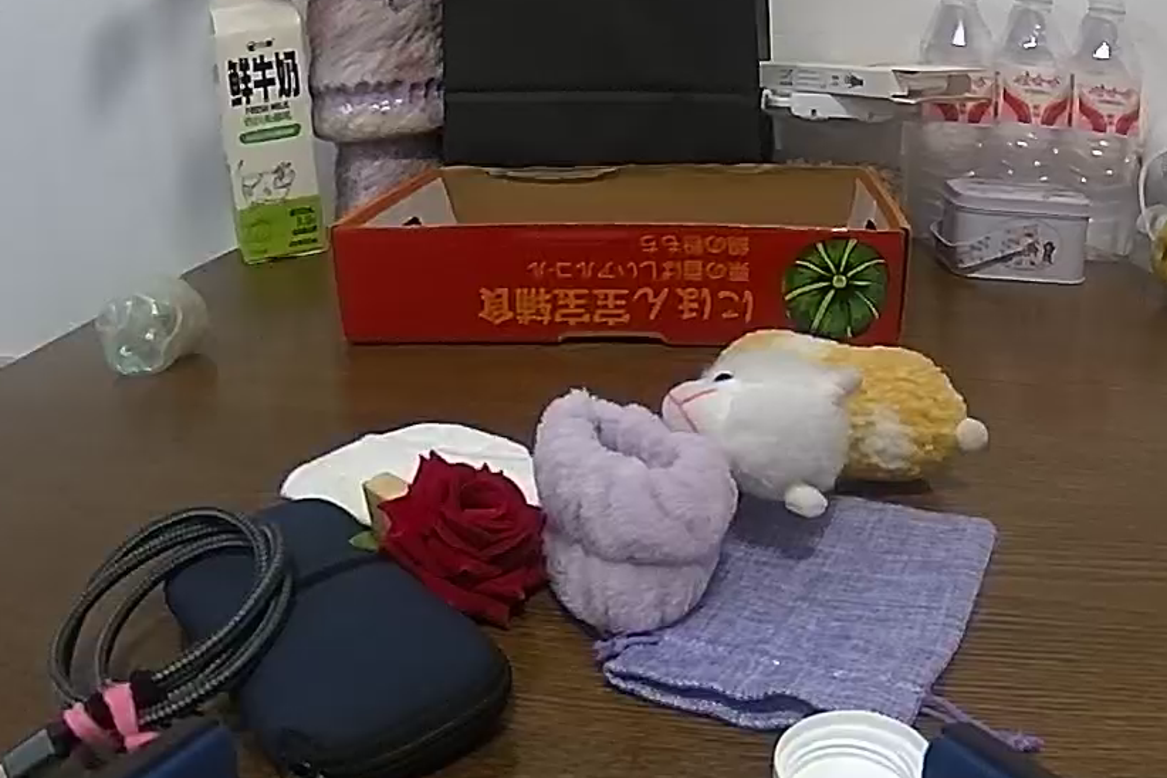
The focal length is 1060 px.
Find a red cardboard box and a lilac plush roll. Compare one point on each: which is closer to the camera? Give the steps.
Red cardboard box: pixel (466, 253), depth ≈ 58.0 cm
Lilac plush roll: pixel (639, 504), depth ≈ 30.9 cm
Compare the depths: 30.9 < 58.0
Closer: lilac plush roll
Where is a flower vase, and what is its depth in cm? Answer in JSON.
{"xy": [371, 23], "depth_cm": 77.7}
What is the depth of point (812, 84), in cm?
72.9
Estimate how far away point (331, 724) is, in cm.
26.2
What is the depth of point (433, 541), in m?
0.335
